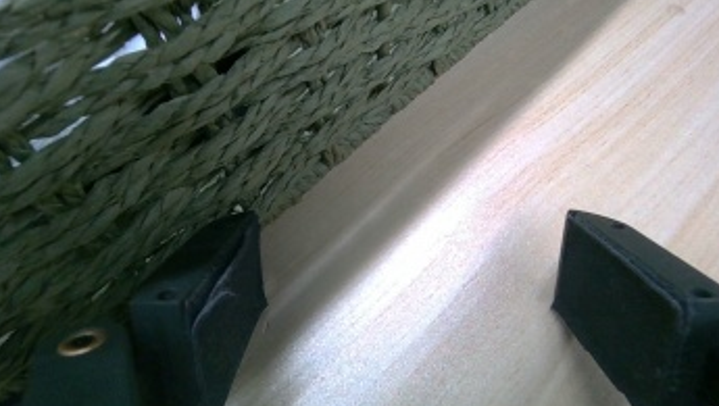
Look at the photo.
Along the camera's viewing axis, the surface at (717, 157) is 0.126 m out.
Measured from the camera, the farther of the surface at (492, 90) and the surface at (288, 130) is the surface at (492, 90).
The distance between the camera and the surface at (705, 230) comes out to 0.114 m.
Along the camera's viewing axis, the surface at (426, 140) is 0.129 m out.
